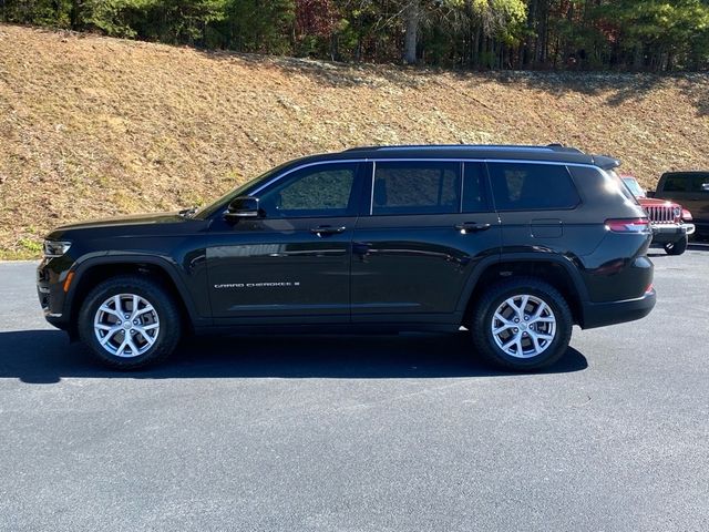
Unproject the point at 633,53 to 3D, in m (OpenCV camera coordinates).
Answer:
(12.32, -9.38, 31.80)

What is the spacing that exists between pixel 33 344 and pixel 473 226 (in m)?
4.36

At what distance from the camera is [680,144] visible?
83.6 feet

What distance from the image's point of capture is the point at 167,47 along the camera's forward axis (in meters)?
24.3

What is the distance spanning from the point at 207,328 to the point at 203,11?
73.0 ft

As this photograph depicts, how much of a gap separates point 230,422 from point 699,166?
23656 millimetres

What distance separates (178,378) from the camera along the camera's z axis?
19.4ft

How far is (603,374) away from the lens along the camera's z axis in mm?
6090

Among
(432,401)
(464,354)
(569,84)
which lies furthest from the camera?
(569,84)

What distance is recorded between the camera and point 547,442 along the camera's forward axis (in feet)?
15.0

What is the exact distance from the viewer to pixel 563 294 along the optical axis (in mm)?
6309

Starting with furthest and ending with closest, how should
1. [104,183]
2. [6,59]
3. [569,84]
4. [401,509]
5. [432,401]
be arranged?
[569,84], [6,59], [104,183], [432,401], [401,509]

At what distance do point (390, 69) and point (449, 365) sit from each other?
911 inches

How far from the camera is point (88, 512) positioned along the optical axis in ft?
12.0

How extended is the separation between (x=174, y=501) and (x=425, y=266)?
2.97 m

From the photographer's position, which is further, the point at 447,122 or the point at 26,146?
the point at 447,122

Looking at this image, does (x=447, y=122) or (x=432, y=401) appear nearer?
(x=432, y=401)

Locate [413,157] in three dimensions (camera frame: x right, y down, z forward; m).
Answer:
(0.51, -0.93, 6.20)

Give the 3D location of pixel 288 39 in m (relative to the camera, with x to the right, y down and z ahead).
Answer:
(-2.68, -9.22, 29.27)

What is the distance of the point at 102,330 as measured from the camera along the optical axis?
238 inches

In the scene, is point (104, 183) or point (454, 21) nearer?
point (104, 183)

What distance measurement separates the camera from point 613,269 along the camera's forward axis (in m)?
6.09

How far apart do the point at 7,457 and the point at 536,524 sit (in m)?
3.09
